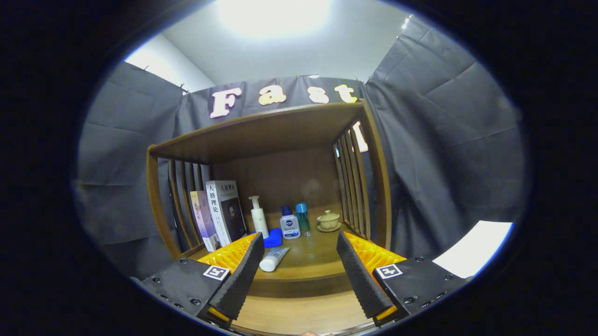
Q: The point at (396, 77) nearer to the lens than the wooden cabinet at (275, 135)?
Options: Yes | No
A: No
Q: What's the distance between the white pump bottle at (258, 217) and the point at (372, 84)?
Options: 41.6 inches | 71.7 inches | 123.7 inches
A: 71.7 inches
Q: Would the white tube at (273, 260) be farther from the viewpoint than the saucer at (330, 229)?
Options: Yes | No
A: No
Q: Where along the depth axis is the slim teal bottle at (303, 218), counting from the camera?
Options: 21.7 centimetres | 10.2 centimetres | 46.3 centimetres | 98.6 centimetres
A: 46.3 centimetres
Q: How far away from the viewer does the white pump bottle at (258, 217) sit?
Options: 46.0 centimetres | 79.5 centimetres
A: 46.0 centimetres
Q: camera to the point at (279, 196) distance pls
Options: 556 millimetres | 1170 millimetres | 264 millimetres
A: 556 millimetres
